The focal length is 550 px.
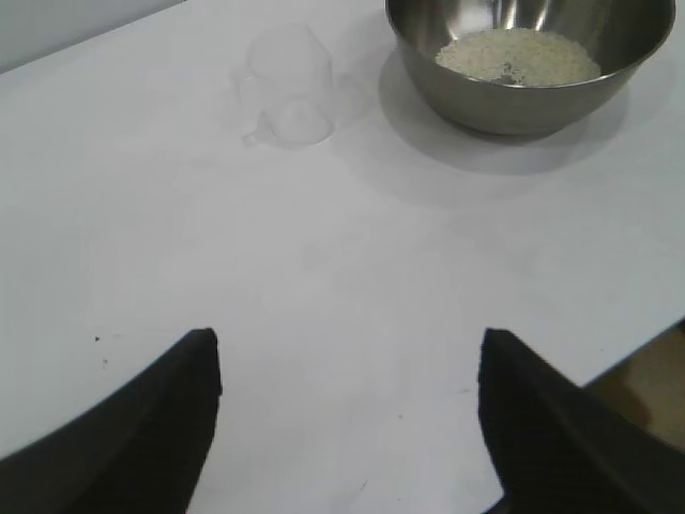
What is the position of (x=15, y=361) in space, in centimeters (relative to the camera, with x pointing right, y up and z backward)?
(-22.6, -8.0, -37.8)

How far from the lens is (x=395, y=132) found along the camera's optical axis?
0.469m

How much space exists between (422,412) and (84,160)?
1.166ft

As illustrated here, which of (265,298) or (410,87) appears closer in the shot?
(265,298)

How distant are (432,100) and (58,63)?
38.3cm

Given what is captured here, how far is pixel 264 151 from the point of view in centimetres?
46.9

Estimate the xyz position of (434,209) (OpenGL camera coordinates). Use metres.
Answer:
(0.064, 0.026, -0.421)

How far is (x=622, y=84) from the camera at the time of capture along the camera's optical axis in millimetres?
391

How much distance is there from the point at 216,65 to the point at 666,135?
1.318 ft

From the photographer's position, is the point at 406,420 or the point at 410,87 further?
the point at 410,87

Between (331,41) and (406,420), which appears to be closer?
(406,420)

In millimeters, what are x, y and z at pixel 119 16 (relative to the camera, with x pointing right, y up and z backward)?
(-248, 244, -600)

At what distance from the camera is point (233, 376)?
358 mm

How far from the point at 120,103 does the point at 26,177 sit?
0.349 ft

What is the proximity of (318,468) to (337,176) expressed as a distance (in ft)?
0.735

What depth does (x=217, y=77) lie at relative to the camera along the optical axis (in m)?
0.529

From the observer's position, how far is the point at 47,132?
0.504 m

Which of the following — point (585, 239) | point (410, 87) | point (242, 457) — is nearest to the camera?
point (242, 457)

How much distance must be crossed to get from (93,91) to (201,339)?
0.499m

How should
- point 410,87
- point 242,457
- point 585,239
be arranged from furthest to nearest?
point 410,87 → point 585,239 → point 242,457

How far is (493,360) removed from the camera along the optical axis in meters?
0.112

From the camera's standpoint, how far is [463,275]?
38.7cm

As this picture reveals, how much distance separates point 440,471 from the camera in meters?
0.316
